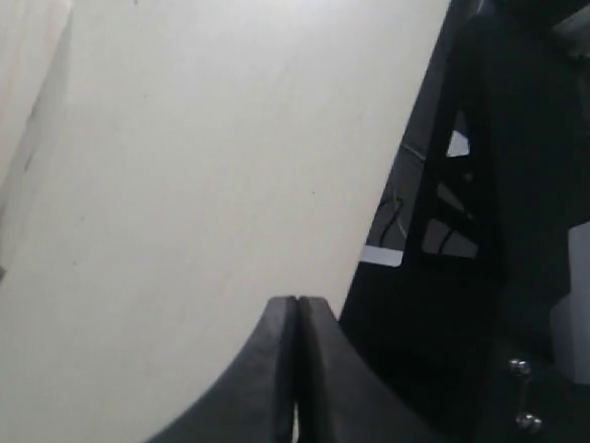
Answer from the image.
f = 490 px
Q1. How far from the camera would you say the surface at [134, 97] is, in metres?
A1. 0.235

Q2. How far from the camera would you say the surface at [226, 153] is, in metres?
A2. 0.247

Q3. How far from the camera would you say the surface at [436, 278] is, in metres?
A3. 0.320

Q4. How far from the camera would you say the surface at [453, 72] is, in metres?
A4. 0.347

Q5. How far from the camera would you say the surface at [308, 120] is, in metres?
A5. 0.273

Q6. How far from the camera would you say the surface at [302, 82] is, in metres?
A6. 0.277

